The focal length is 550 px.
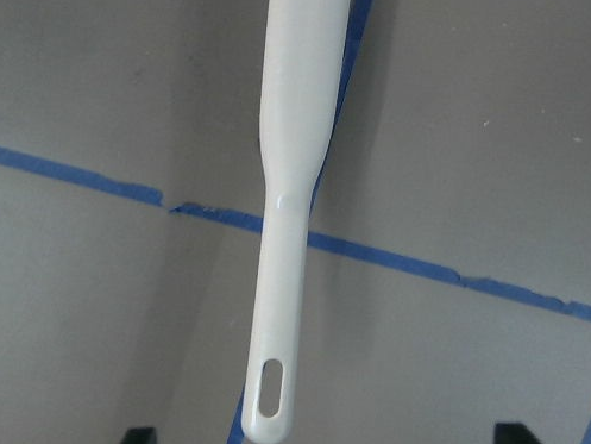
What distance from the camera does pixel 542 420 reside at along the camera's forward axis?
0.376 m

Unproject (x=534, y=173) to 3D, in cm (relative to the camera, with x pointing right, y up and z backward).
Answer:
(14.7, 3.0, -34.5)

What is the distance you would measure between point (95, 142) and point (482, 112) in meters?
0.228

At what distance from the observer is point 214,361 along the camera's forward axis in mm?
348

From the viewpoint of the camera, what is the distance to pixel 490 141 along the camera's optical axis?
0.338 m

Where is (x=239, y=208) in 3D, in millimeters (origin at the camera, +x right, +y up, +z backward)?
(-34, 8, -332)

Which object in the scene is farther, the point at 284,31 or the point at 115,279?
the point at 115,279

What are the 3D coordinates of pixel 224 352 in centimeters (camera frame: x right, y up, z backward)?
(-4.5, -8.3, -34.7)

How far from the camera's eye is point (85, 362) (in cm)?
34.0

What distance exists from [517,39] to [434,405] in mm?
235

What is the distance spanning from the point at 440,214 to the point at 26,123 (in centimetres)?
25.0

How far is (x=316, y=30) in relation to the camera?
0.875 ft

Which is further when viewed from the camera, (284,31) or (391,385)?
(391,385)

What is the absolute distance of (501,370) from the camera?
14.44 inches

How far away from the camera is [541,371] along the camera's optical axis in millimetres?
370

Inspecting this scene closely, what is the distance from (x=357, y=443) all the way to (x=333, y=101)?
8.98 inches

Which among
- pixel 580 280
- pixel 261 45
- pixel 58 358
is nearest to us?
pixel 261 45

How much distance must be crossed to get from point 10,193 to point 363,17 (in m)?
0.228

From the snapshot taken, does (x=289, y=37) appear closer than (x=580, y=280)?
Yes

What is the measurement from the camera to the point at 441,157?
0.337 meters

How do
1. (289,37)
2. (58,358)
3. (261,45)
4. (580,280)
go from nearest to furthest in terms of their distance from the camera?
1. (289,37)
2. (261,45)
3. (58,358)
4. (580,280)

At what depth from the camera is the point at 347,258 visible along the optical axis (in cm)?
34.3

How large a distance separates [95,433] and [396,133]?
0.268 m
